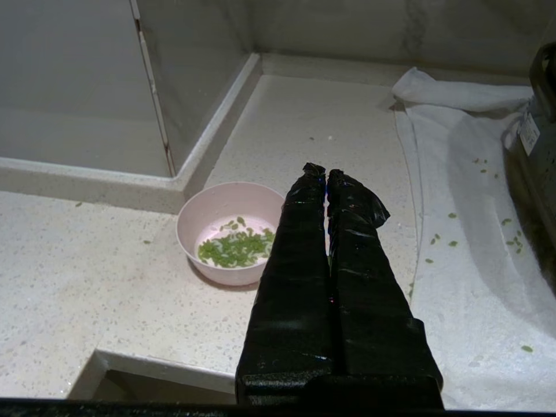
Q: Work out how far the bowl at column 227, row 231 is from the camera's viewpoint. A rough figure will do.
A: Around 17 inches.
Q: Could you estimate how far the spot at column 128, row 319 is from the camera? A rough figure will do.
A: Around 14 inches.
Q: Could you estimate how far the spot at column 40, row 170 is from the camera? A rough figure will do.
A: The spot at column 40, row 170 sits about 18 inches away.
